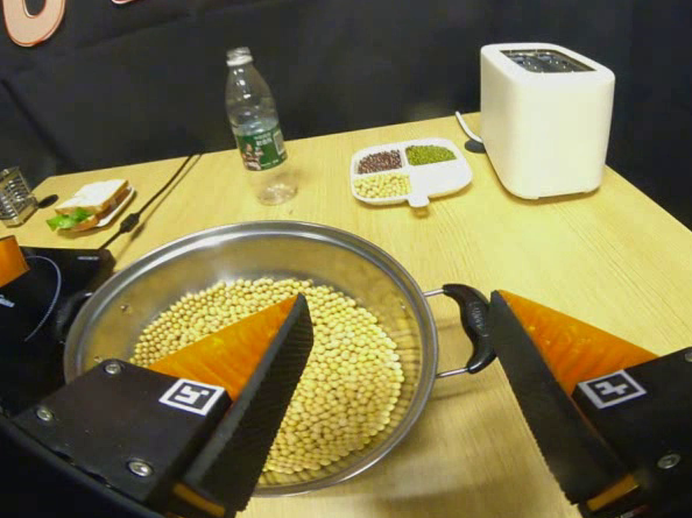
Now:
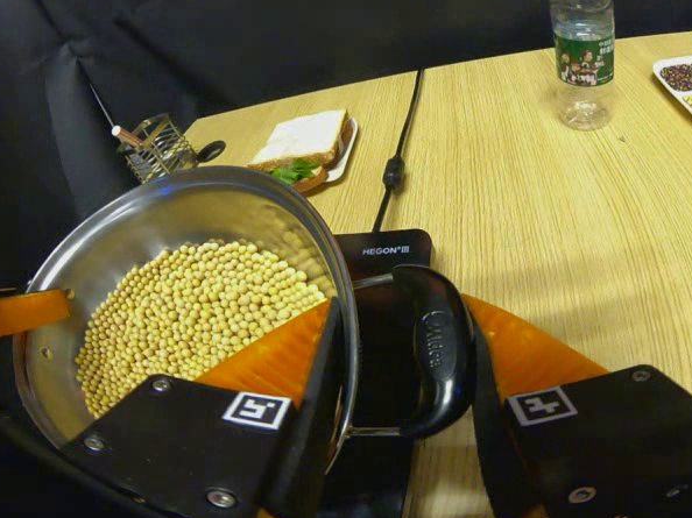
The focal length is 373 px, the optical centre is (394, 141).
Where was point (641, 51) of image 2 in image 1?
[369, 139]
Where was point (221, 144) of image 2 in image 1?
[56, 197]
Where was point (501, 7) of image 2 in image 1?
hidden
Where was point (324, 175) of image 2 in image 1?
[96, 221]
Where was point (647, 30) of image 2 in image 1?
[405, 116]
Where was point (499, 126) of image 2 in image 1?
[215, 198]
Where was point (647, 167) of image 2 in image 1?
hidden
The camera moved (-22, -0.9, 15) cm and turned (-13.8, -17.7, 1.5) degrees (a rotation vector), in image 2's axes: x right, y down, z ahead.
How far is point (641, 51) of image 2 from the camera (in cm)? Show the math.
In image 1: (369, 139)
Lens distortion: too large to triangulate
Depth ≈ 46.2 cm
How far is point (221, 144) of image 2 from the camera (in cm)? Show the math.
In image 1: (56, 197)
Lens distortion: too large to triangulate
Depth ≈ 55.3 cm
